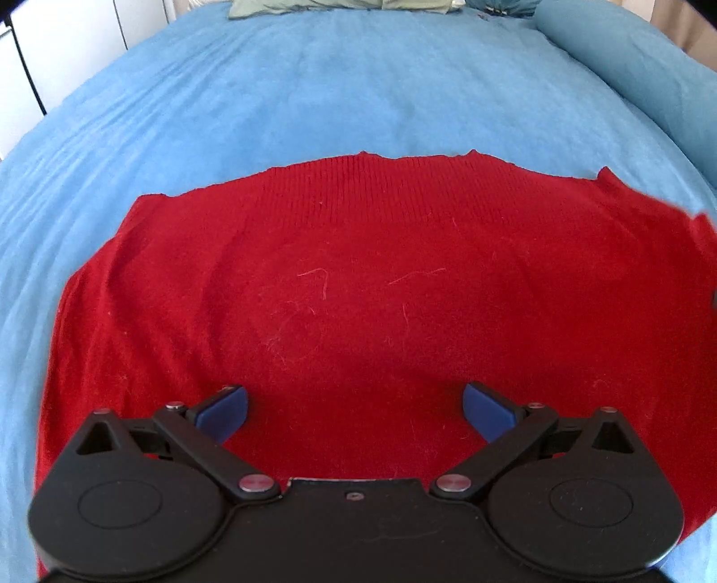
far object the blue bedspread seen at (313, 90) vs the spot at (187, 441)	blue bedspread seen at (313, 90)
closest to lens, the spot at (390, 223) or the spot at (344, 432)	spot at (344, 432)
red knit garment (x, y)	(368, 278)
